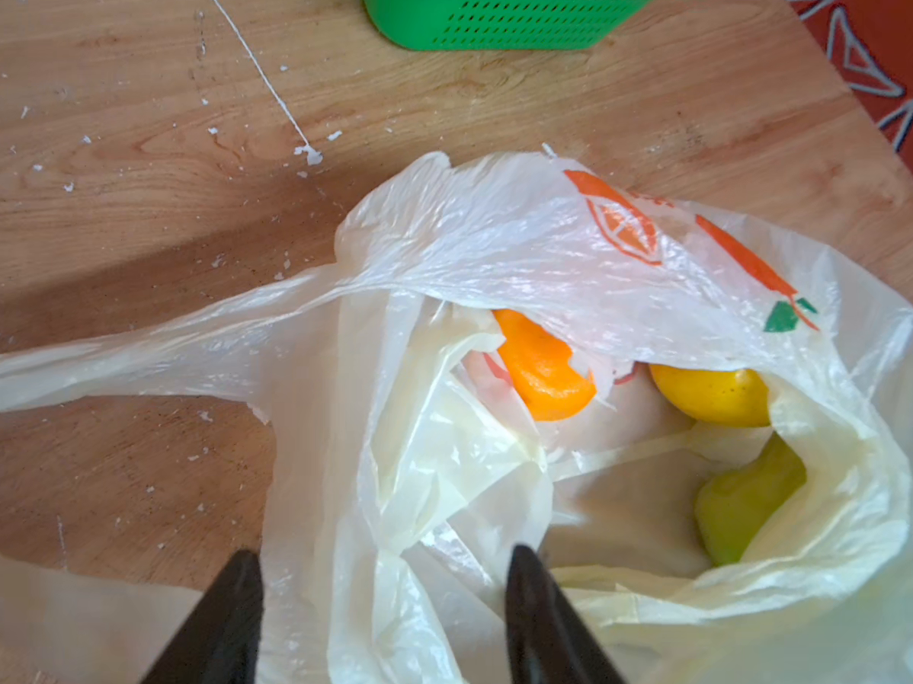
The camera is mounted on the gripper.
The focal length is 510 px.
Which direction word would guide someone correctly about where the orange at (555, 389) is relative to the green fruit at (743, 494), right or left?

Left

If the wrist rolled 180 degrees so the camera is upside down, would the orange at (555, 389) show up to the left or right of the green fruit at (743, 494)?

Right

Gust hitting the yellow fruit at (722, 399) on its outward-facing side: would it move left or right in the photo?

Left

